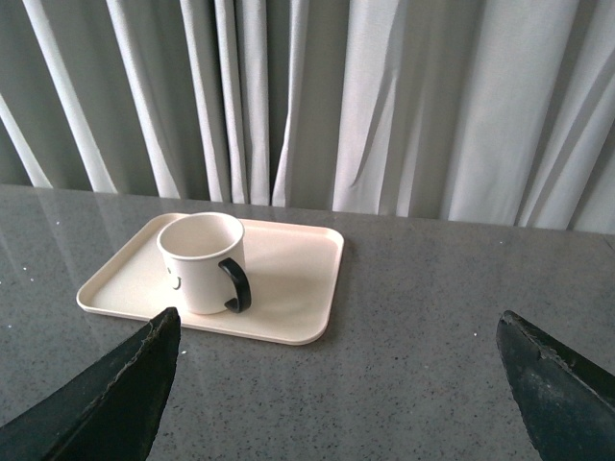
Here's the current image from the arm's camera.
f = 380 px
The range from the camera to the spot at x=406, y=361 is 0.388 meters.
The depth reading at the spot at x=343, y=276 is 0.506 meters.
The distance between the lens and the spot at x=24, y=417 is 0.062 meters.
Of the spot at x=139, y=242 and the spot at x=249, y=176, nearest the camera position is the spot at x=139, y=242.
